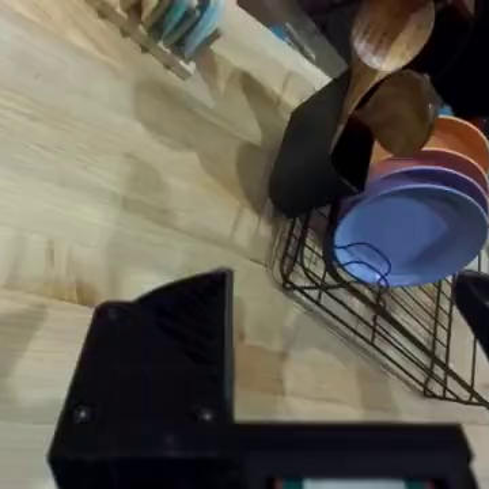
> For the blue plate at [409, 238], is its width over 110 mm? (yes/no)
yes
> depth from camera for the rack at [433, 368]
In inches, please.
29.4 in
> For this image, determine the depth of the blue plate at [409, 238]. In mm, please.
625 mm
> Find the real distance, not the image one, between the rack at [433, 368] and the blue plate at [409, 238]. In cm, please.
24.3 cm
